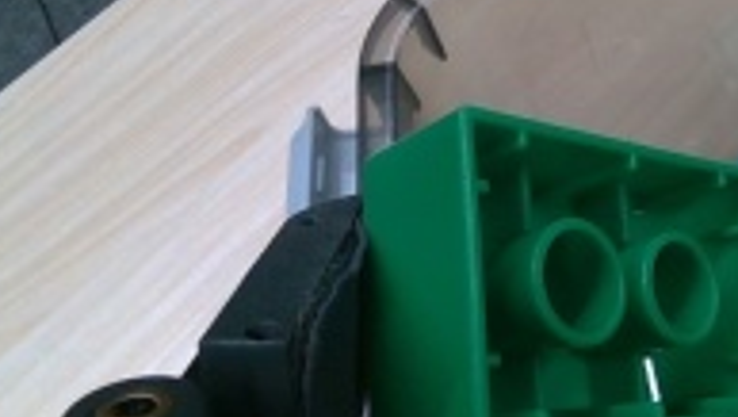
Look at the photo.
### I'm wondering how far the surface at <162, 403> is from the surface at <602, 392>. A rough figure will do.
About 2 in.

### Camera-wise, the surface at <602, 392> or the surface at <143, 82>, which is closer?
The surface at <602, 392>.

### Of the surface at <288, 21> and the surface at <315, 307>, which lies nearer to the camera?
The surface at <315, 307>.

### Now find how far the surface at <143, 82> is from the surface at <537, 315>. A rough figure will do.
About 14 in.

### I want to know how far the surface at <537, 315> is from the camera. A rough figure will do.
About 3 in.

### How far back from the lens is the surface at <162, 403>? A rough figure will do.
About 3 in.

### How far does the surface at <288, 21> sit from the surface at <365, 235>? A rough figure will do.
About 13 in.

